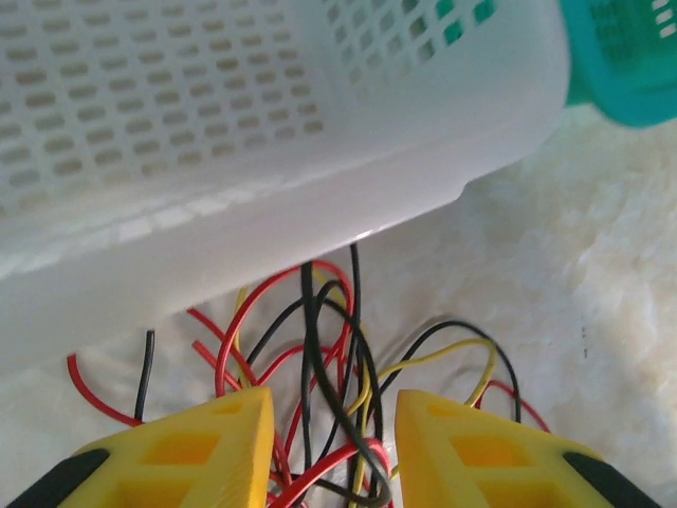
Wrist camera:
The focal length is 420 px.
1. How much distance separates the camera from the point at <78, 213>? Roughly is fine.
The depth is 0.17 m.
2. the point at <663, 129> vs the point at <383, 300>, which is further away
That would be the point at <663, 129>.
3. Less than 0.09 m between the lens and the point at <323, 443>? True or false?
false
